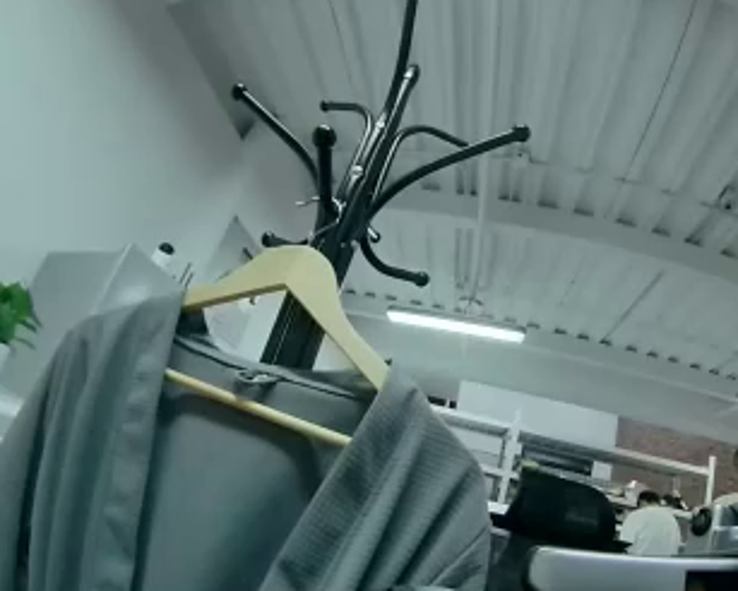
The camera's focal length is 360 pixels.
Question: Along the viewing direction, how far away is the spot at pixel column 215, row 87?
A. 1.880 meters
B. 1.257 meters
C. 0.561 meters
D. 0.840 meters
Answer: A.

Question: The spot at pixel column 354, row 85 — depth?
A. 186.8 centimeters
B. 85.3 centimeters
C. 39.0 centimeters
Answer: A.

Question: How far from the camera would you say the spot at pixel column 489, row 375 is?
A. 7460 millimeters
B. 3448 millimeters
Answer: B.

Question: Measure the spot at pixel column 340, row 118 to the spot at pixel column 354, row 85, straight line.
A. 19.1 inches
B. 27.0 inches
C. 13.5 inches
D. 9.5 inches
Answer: D.

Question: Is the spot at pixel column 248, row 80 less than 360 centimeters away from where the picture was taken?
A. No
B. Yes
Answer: B.

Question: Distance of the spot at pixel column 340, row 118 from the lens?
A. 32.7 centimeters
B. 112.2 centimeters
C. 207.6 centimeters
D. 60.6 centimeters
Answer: C.

